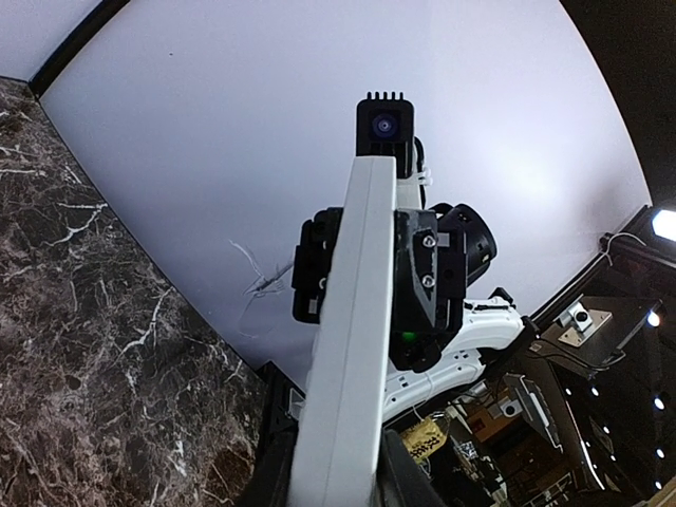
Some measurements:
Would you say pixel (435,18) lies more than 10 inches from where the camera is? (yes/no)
yes

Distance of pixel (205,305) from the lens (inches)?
25.2 inches

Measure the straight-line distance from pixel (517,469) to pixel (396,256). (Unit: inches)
215.9 inches

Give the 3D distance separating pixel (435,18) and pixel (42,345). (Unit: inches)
29.0 inches

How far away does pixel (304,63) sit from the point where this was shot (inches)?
21.6 inches

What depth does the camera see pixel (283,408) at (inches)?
22.6 inches

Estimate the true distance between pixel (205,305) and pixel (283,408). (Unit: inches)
9.2 inches

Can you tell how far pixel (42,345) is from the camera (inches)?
10.1 inches

